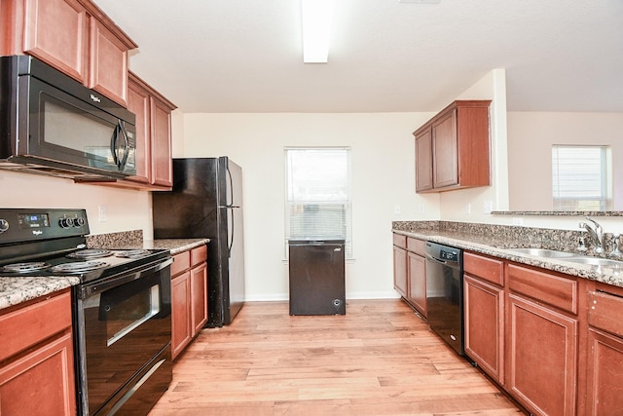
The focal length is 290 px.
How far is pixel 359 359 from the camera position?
2.27 m

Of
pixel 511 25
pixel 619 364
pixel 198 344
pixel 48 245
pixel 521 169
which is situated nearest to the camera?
pixel 619 364

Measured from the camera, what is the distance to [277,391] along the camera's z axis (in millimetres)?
1896

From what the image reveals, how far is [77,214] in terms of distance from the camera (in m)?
1.95

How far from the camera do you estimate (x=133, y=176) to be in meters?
2.16

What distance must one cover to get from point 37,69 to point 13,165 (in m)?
0.50

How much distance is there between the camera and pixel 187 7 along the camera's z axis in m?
1.80

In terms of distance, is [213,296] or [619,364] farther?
[213,296]

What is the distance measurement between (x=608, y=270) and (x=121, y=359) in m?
2.25

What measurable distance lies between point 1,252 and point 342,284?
262 centimetres

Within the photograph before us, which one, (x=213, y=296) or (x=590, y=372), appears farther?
(x=213, y=296)

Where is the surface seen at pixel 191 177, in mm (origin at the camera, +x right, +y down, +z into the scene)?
(-1178, -296, 2852)

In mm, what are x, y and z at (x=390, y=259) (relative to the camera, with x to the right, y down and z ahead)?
(1036, 674, 3799)

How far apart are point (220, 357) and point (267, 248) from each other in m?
1.58

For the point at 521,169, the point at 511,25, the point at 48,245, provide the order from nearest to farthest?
the point at 48,245
the point at 511,25
the point at 521,169

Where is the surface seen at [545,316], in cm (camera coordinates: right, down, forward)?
(115, 53, 143)

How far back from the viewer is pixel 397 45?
2.25m

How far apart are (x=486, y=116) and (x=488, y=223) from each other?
3.31ft

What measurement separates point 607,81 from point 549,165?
3.74 feet

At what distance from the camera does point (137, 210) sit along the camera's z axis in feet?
9.18

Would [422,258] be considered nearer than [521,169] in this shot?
Yes

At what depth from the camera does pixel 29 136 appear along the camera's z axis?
1.21 metres

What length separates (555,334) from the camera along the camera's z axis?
4.50 feet
